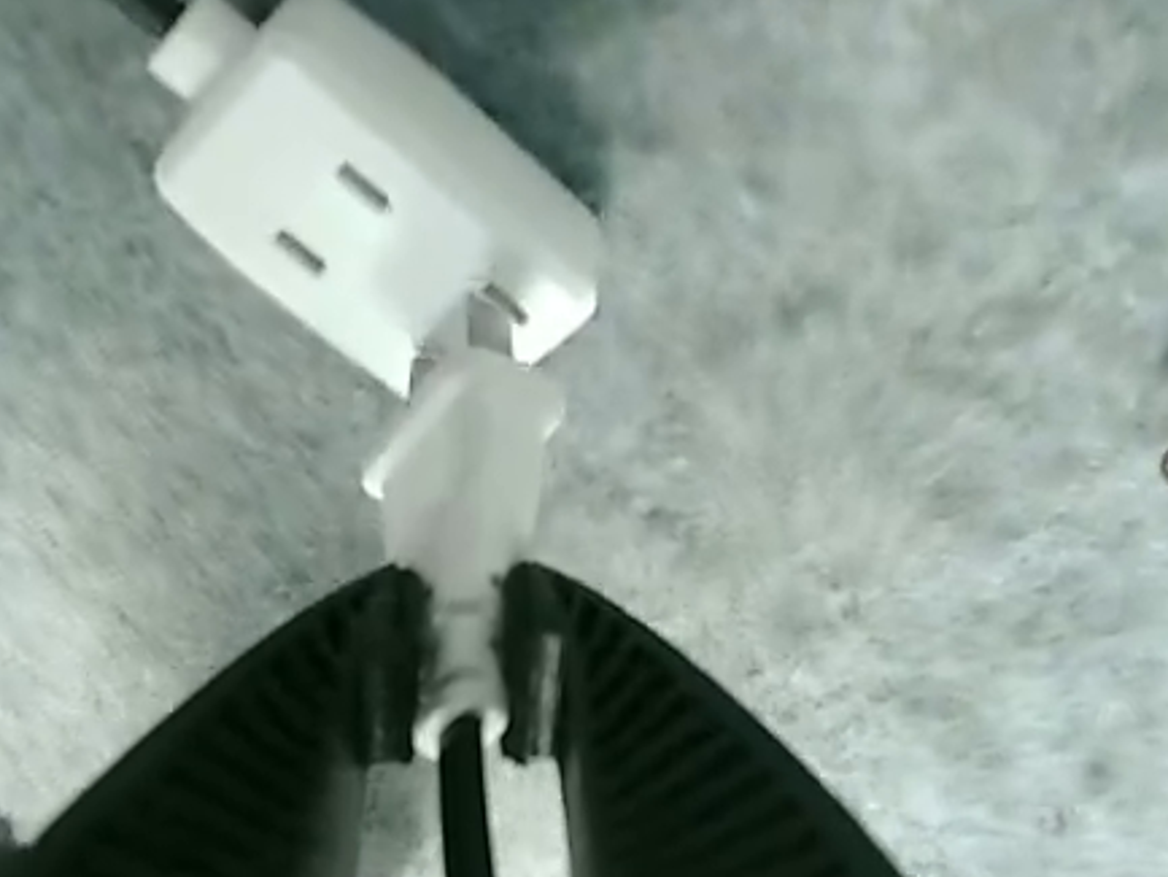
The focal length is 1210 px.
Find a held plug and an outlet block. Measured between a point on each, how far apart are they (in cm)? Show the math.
Held plug: pixel (462, 460), depth ≈ 12.4 cm
Outlet block: pixel (368, 217), depth ≈ 14.0 cm
Difference in the image plane ≈ 2.9 cm
Depth difference = 14.0 - 12.4 = 1.6 cm
Total distance = √(difference in the image plane² + depth difference²) = √(2.9² + 1.6²) = 3.3 cm
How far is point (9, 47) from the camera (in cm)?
14.9
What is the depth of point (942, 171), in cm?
14.8
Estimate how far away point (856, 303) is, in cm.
16.1
